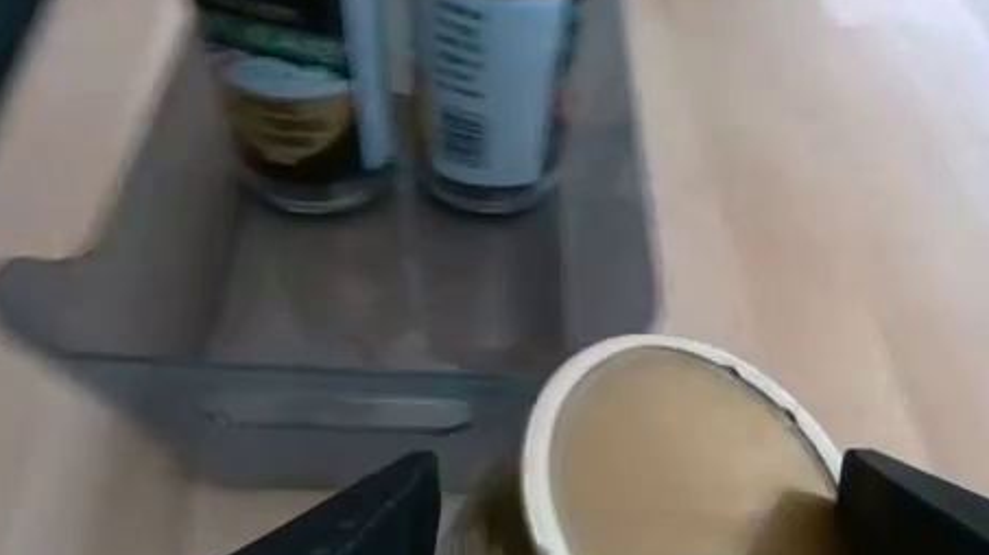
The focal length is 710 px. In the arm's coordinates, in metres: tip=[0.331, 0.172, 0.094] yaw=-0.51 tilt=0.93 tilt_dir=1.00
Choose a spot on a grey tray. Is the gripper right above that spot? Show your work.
Grey tray: at (317, 346)
Where the gripper would land: (638, 493)
Offset right in the picture ≈ -0.087 m
Offset up in the picture ≈ 0.091 m
Picture right, in the arm's axes = (cos(yaw), sin(yaw)) = (cos(-0.51), sin(-0.51)) = (0.873, -0.488)
Picture up, in the arm's axes = (-sin(yaw), cos(yaw)) = (0.488, 0.873)
Move = offset right * picture right + offset up * picture up = -0.087 * (0.873, -0.488) + 0.091 * (0.488, 0.873) = (-0.032, 0.122) m
Goal = tip + move = (0.331, 0.172) + (-0.032, 0.122) = (0.299, 0.294) m
Length of the move = sqrt((-0.032)^2 + 0.122^2) = 0.126 m
Lined up (within 0.02 m)? 0.126 >= 0.02, so no
